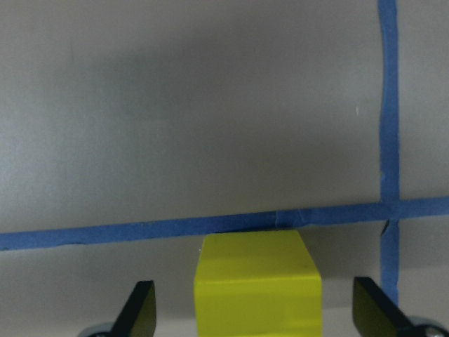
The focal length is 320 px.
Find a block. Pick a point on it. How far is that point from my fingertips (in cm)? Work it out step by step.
Where the fingertips would meet: at (251, 286), depth ≈ 16.0 cm
Block: at (257, 279), depth ≈ 12.5 cm
Forward = object depth - fingertip depth = 12.5 - 16.0 = -3.5 cm
Right of the fingertips ≈ 0.0 cm
Down from the fingertips ≈ -1.6 cm
Straight-line distance = √(forward² + right² + down²) = √((-3.5)² + 0.0² + (-1.6)²) = 3.8 cm
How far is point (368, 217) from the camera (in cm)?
17.2
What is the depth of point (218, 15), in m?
0.16
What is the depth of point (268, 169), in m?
0.17
